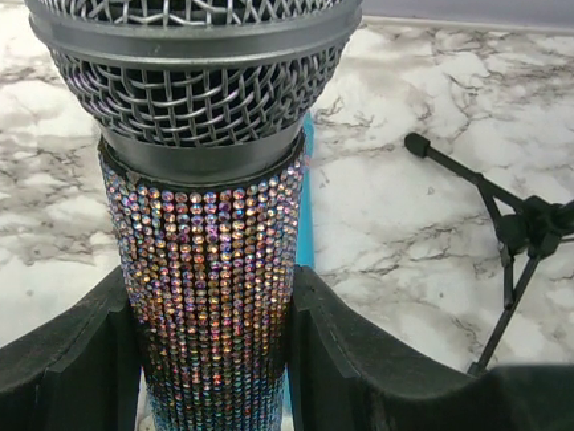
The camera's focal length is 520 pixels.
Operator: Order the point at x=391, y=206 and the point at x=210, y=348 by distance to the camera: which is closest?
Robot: Looks like the point at x=210, y=348.
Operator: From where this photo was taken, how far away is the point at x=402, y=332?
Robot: Depth: 15.0 inches.
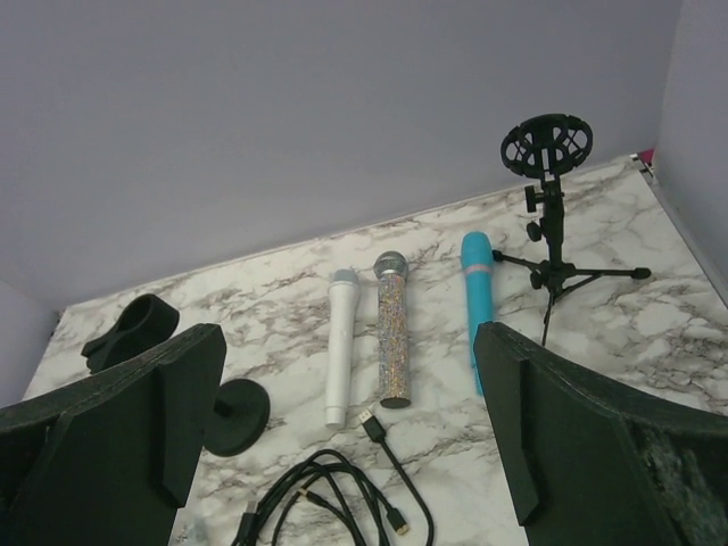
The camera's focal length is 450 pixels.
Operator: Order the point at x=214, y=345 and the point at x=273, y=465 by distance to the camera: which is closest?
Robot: Looks like the point at x=214, y=345.
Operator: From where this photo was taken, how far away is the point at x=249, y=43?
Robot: Depth: 21.6 inches.
